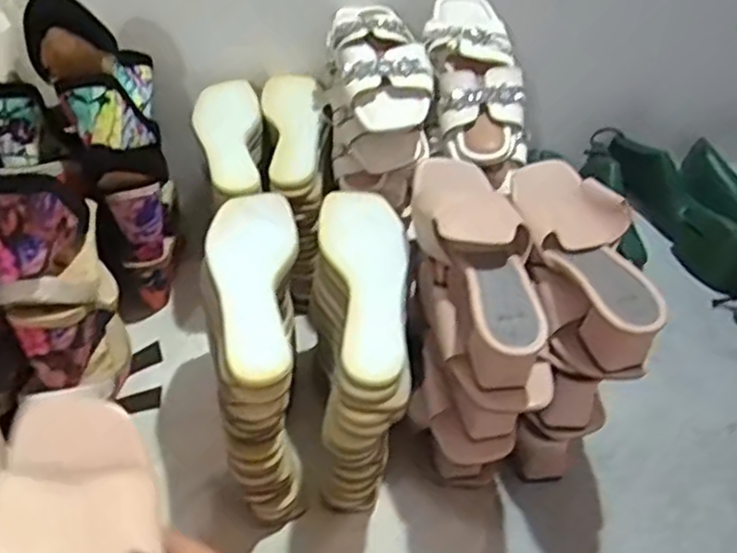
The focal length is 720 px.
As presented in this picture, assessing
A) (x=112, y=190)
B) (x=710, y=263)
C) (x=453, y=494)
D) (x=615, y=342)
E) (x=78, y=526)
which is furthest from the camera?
(x=710, y=263)

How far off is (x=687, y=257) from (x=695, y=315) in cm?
10.5

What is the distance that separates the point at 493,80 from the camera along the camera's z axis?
2.546ft

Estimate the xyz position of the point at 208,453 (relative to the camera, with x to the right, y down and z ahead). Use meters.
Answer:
(-0.185, 0.203, 0.831)

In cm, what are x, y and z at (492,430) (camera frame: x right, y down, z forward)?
(11.3, 14.0, 65.8)

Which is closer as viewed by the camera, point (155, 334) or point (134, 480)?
point (134, 480)

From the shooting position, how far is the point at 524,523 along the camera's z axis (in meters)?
0.695

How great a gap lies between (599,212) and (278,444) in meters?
0.355

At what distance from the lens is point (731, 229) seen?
901 millimetres

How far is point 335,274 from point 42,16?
0.373 metres

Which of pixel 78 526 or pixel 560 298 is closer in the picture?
pixel 78 526

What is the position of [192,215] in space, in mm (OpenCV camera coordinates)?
(-248, -85, 1018)

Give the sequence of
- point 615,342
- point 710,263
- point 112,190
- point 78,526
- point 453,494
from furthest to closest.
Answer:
point 710,263 > point 112,190 > point 453,494 > point 615,342 > point 78,526

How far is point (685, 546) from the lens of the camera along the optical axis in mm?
693

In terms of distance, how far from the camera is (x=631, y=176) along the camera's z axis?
1.000 m

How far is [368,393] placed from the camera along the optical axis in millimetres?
575

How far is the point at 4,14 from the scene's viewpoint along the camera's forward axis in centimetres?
72.8

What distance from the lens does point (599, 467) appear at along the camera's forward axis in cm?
72.2

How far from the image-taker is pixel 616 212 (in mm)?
650

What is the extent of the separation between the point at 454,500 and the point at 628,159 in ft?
1.803

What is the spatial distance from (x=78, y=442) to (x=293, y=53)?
0.790 meters

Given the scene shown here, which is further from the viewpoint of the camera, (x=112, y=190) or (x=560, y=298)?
(x=112, y=190)

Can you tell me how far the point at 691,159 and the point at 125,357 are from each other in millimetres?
781
